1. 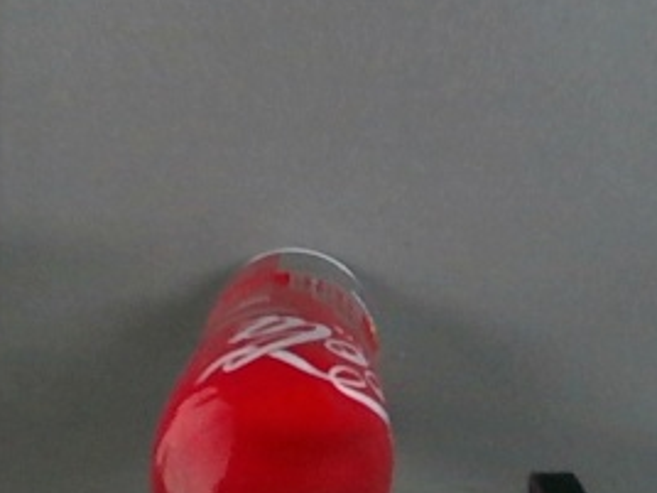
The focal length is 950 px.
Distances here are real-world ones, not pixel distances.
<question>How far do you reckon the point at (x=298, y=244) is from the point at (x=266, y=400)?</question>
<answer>The distance is about 12.5cm.</answer>
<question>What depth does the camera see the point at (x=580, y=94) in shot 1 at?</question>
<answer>I'd estimate 30.2cm.</answer>
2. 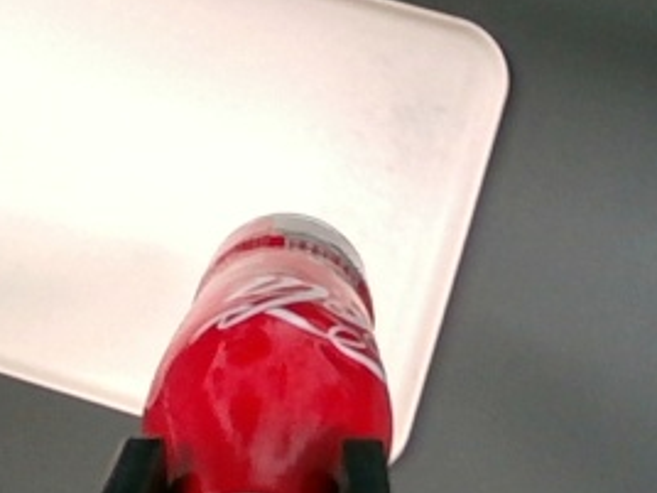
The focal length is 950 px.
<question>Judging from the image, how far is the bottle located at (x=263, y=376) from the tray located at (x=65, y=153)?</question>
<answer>Around 41.7cm.</answer>
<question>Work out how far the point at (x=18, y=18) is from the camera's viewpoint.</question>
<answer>The camera is 54.7cm from the point at (x=18, y=18).</answer>
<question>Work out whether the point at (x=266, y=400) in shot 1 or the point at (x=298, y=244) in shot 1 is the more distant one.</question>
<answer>The point at (x=298, y=244) in shot 1 is the more distant one.</answer>
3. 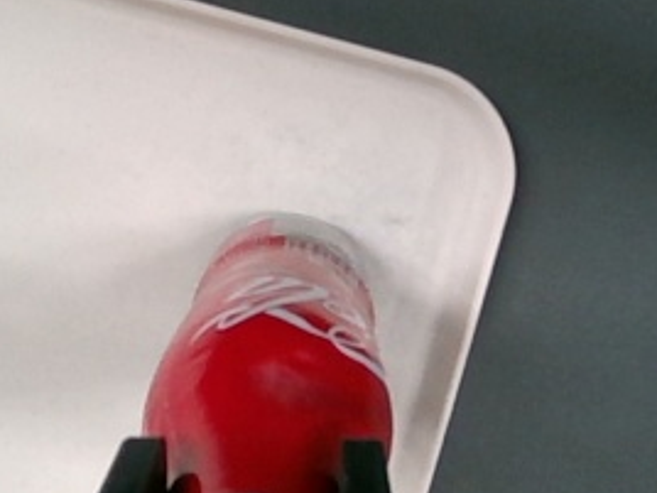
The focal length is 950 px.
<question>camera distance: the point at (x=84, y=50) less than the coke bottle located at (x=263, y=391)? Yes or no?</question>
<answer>no</answer>
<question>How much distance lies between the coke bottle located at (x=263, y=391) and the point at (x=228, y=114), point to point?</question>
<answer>Estimated: 15.5cm.</answer>
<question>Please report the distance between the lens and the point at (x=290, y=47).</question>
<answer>About 30.3cm from the camera.</answer>
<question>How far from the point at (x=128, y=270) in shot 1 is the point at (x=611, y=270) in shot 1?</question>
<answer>approx 15.7cm</answer>
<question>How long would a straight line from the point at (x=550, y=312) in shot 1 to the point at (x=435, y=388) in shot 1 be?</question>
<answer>About 4.5cm.</answer>
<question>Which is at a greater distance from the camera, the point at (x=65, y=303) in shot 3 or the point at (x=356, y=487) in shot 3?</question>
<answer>The point at (x=65, y=303) in shot 3 is the farther one.</answer>
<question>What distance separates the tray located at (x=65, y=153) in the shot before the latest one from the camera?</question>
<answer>I'd say 55.3cm.</answer>
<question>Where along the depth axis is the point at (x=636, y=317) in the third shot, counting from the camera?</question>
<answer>The camera is 32.1cm from the point at (x=636, y=317) in the third shot.</answer>
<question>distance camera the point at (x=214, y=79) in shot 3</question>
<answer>The point at (x=214, y=79) in shot 3 sits about 30.3cm away.</answer>
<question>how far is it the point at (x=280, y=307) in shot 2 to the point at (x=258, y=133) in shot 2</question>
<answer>Straight line: 36.5cm.</answer>
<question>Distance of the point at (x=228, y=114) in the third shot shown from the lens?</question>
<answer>Close to 30.5cm.</answer>
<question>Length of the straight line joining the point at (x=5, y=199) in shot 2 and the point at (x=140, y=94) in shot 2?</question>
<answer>I'd say 10.3cm.</answer>
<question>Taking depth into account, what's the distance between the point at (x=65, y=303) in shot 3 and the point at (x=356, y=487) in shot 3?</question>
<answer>roughly 19.9cm</answer>
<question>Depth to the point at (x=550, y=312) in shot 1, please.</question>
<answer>It's roughly 31.5cm from the lens.</answer>
